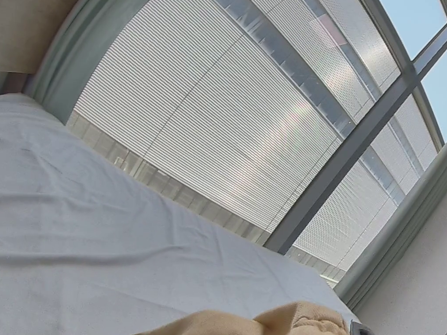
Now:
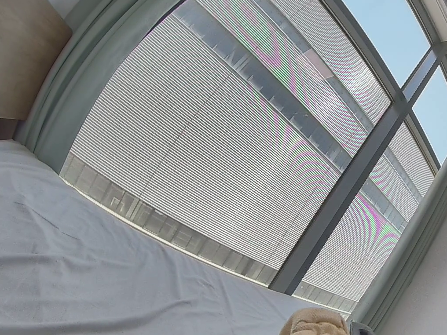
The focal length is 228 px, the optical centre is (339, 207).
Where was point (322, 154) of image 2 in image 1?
[329, 123]
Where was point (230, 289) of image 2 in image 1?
[224, 243]
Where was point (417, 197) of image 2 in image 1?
[418, 171]
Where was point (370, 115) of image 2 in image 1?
[380, 86]
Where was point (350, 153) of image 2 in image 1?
[355, 122]
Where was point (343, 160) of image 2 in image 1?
[348, 129]
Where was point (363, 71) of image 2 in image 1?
[376, 40]
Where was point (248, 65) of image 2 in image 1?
[260, 27]
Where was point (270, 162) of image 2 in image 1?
[273, 122]
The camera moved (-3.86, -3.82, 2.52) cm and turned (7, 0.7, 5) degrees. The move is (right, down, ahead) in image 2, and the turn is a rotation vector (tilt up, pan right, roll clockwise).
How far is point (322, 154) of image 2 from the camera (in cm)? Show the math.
Same point in image 1: (329, 123)
Lens distortion: small
Corrected for the turn = (329, 123) rotated by (-7, -0.7, -5) degrees = (321, 155)
Shift in x = 321 - 322 = -1 px, too small to triangulate
Depth ≈ 145.3 cm
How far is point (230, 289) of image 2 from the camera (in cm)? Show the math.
Same point in image 1: (224, 243)
Lens distortion: too large to triangulate
Depth ≈ 91.8 cm
